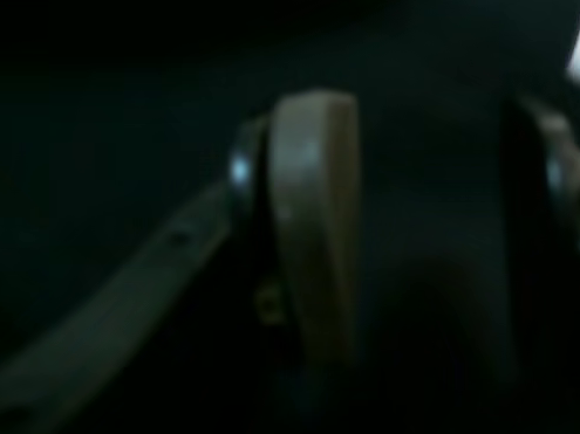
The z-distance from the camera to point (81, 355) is 69 millimeters.
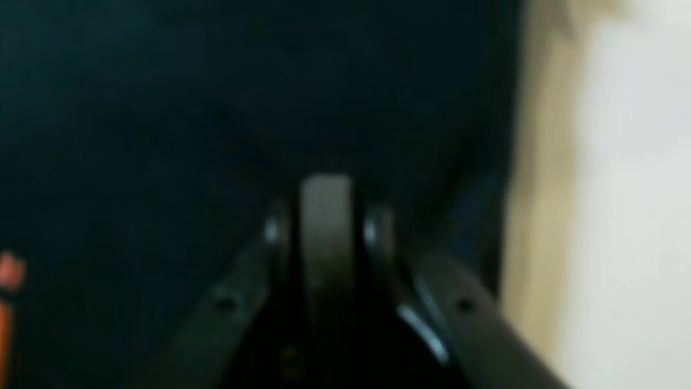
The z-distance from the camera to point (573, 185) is 146 millimeters.
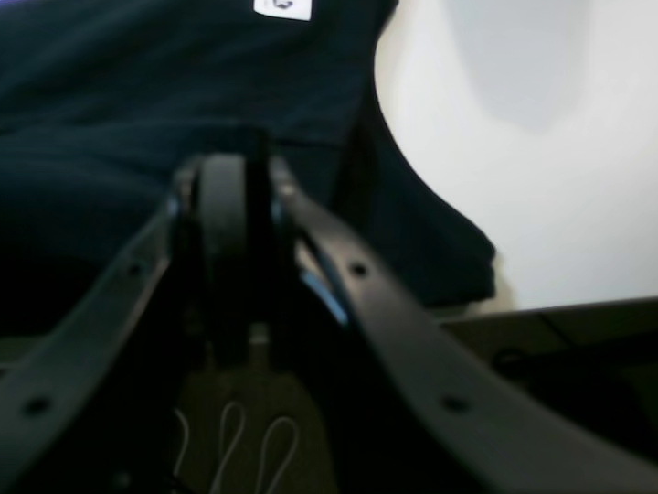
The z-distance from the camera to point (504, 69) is 296 millimeters.
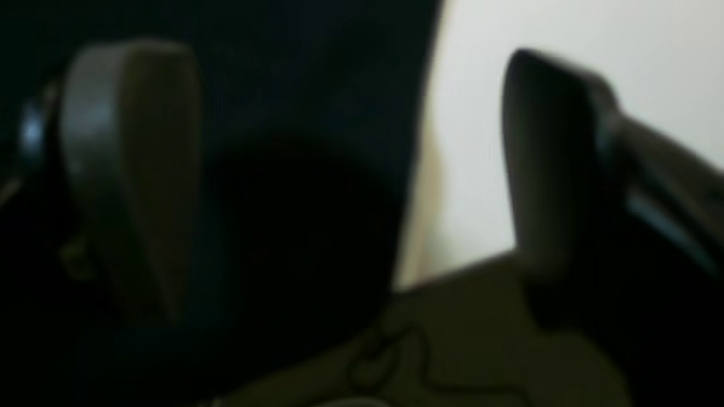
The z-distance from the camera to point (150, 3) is 140 millimeters.
